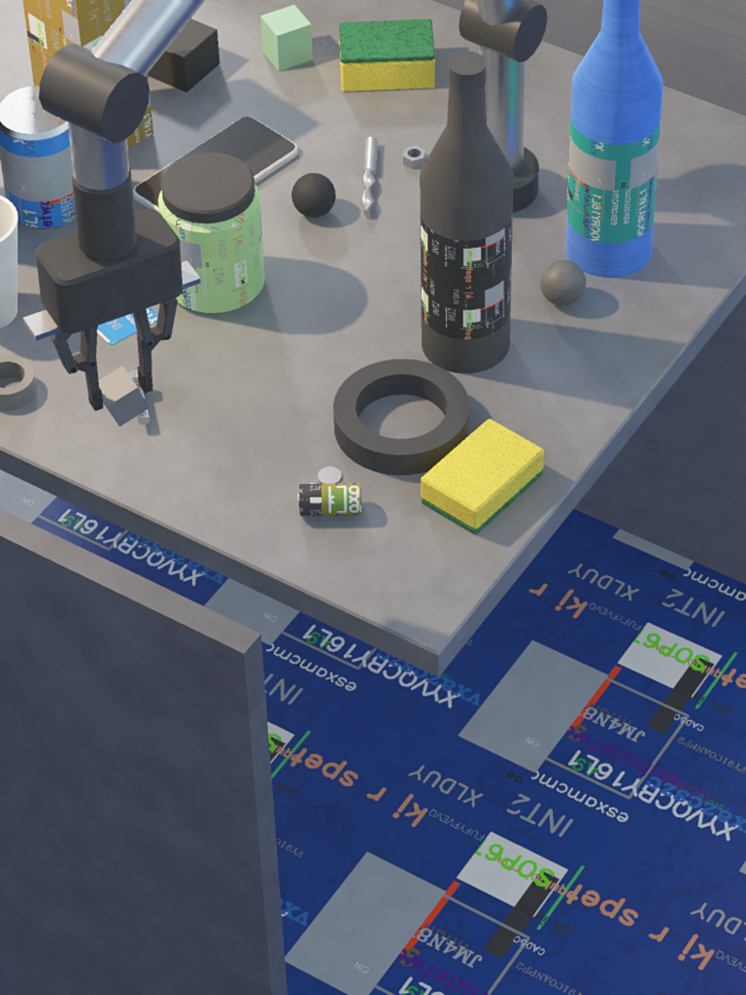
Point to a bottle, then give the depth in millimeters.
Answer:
(466, 232), 2337 millimeters

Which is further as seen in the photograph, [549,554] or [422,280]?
[549,554]

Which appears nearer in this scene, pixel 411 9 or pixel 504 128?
pixel 504 128

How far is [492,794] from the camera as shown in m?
3.040

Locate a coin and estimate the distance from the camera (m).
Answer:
[329, 475], 2.370 m

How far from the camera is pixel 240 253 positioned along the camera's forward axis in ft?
8.082

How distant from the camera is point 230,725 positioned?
6.442ft

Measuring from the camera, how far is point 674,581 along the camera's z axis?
3.241m

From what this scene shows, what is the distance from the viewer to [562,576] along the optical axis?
324.9 centimetres

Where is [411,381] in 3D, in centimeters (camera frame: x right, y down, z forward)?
(3.2, -9.7, 242.4)

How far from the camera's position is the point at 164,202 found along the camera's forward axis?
2447mm

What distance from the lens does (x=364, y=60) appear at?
2.689m

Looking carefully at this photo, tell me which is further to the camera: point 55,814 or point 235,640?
point 55,814

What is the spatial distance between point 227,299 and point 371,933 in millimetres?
756

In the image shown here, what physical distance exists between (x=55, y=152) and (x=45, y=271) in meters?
0.459

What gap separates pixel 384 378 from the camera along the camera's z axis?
2.419m

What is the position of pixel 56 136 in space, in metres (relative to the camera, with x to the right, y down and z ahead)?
(-0.275, -0.314, 2.516)

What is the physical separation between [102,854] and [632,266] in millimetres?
724

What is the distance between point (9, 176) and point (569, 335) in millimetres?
517
